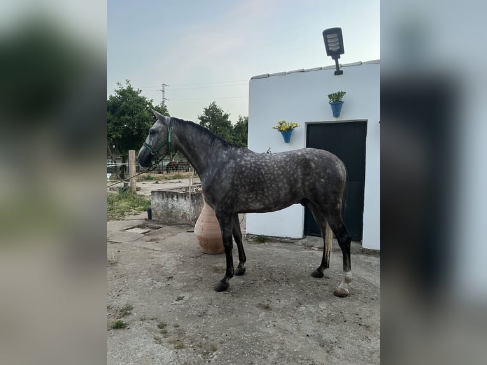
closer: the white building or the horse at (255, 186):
horse
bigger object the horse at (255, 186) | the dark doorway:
horse
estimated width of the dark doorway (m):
0.80
